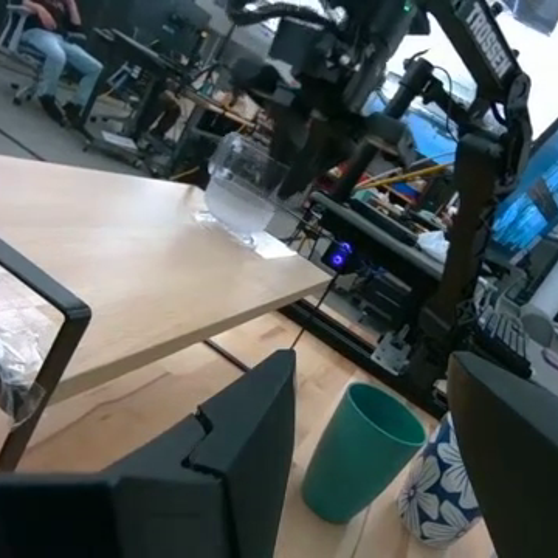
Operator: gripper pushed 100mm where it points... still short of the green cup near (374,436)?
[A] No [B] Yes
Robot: B
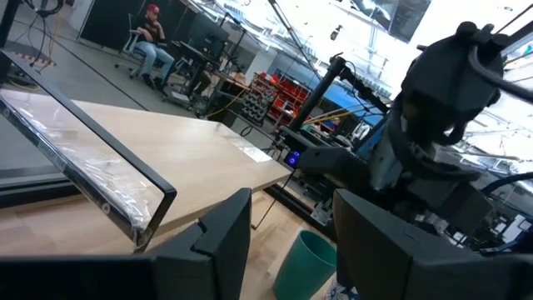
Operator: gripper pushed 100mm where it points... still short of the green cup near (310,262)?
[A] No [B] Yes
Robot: B
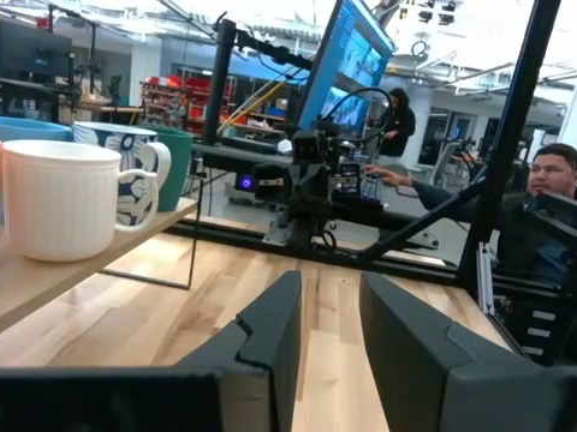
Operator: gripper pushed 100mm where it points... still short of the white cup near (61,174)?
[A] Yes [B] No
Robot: A
